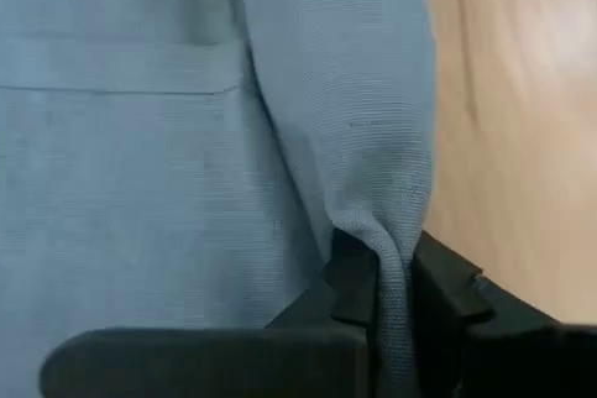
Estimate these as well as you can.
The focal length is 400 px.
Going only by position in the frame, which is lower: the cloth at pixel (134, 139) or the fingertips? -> the fingertips
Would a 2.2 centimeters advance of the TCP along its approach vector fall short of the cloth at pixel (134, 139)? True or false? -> false
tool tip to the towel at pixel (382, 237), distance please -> 1.7 centimeters
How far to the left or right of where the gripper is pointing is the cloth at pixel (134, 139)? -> left 6.9 centimeters
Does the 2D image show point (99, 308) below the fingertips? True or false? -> true
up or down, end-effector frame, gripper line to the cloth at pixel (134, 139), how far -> up 2.8 centimeters
